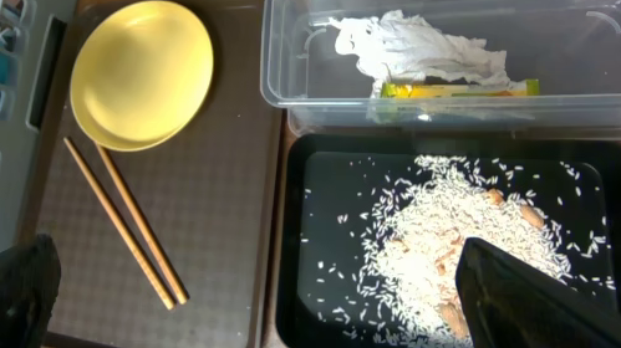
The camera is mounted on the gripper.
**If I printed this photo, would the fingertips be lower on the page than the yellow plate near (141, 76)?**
Yep

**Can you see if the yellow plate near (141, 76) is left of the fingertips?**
Yep

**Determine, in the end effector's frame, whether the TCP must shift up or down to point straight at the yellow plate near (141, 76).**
down

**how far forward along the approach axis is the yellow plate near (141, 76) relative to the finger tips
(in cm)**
39.1

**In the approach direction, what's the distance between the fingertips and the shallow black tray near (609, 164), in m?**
0.213

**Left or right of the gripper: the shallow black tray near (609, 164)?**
right

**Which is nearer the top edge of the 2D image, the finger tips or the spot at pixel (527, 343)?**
The finger tips

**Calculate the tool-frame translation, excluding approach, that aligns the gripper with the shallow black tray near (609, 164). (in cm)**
right: 28.9; down: 9.5

